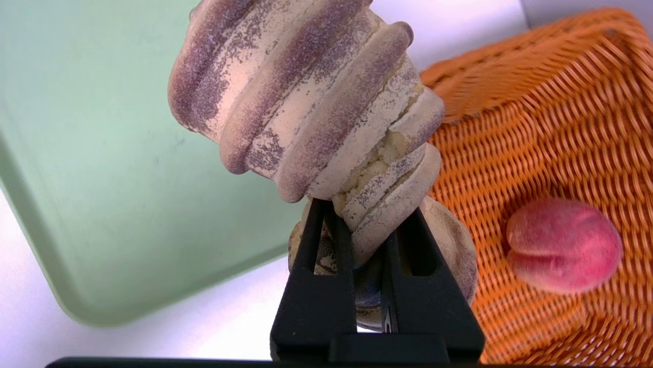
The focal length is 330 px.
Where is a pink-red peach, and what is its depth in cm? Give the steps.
Location: (561, 246)
Edge pixels: (559, 294), (569, 199)
Apparent size = √((569 − 559)² + (294 − 199)²) = 96 px
Physical size ≈ 7.0 cm
Distance from the camera = focal length × physical size ÷ apparent size = 330 × 7.0 ÷ 96 = 24.1 cm
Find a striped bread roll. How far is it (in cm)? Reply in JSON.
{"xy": [316, 97], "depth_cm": 7.9}
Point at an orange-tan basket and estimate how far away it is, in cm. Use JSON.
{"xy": [551, 128], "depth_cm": 28.1}
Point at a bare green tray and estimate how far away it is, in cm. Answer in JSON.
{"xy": [102, 153], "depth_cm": 23.7}
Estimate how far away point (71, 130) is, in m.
0.233
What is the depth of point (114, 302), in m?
0.242
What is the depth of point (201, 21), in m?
0.078
